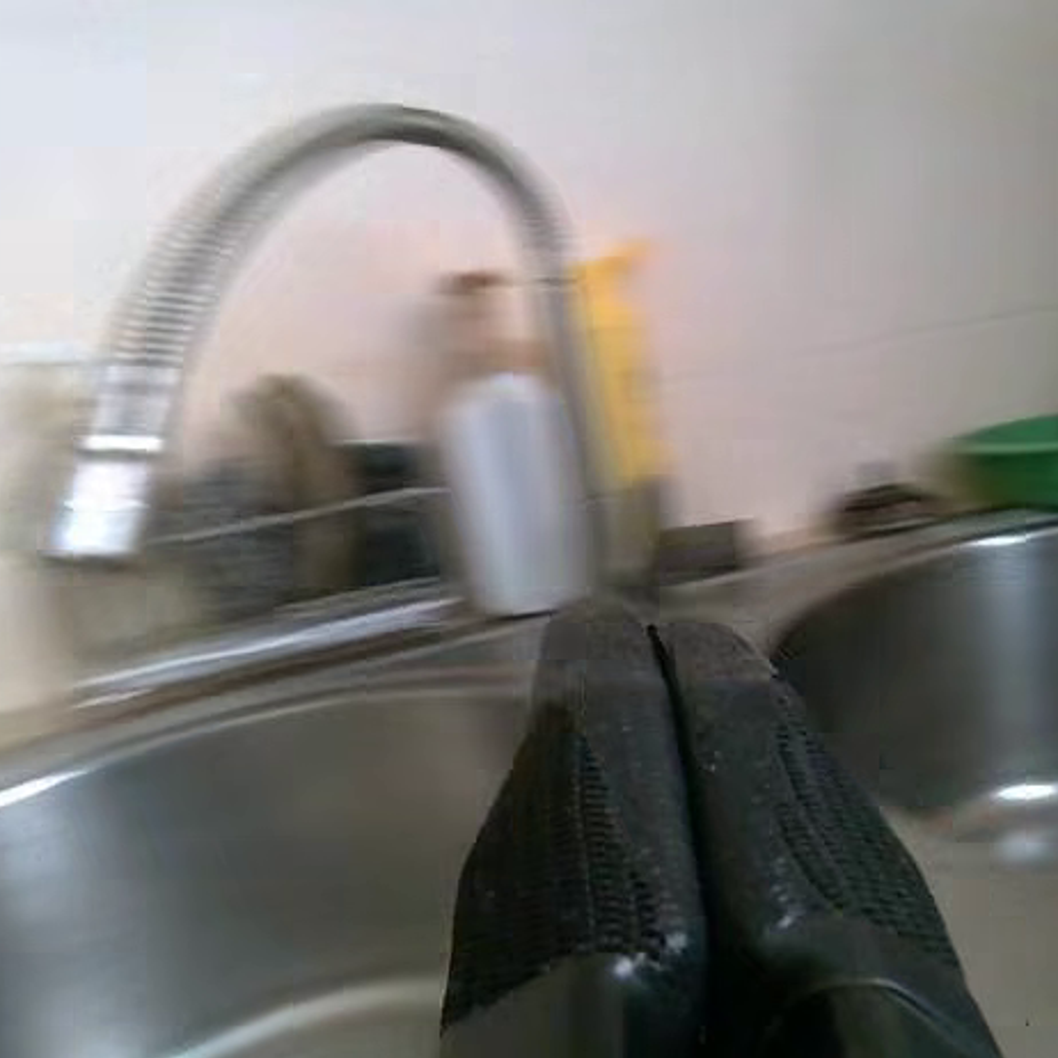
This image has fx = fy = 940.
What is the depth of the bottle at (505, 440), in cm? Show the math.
True size ≈ 18.2 cm
Edges: (471, 276), (540, 610)
Size in pixels = √((540 - 471)² + (610 - 276)²) = 341 px
Distance from the camera = focal length × true size / size in pixels = 940 × 18.2 / 341 = 50.2 cm
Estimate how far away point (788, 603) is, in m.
0.492
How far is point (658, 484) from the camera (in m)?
0.555
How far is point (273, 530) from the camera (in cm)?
47.1
